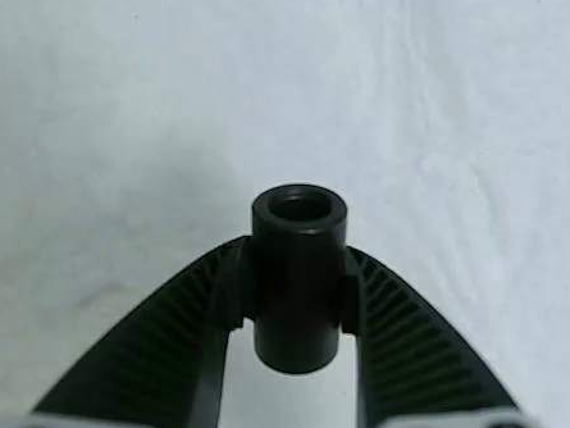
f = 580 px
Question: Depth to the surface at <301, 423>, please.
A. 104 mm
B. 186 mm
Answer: B

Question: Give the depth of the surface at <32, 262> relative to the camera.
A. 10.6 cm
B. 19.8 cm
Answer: B

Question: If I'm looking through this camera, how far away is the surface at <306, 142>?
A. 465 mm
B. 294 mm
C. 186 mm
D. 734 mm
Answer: C

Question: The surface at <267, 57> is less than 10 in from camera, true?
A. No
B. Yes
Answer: B

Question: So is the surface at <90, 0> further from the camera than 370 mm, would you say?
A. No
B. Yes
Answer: A

